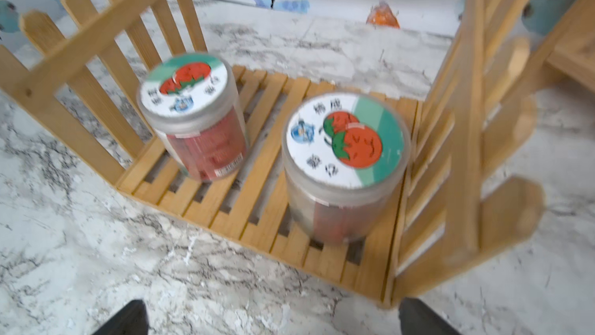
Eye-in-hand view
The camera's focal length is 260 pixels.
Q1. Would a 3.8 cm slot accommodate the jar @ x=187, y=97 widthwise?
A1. No.

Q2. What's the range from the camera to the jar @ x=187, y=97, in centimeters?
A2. 21.4 cm.

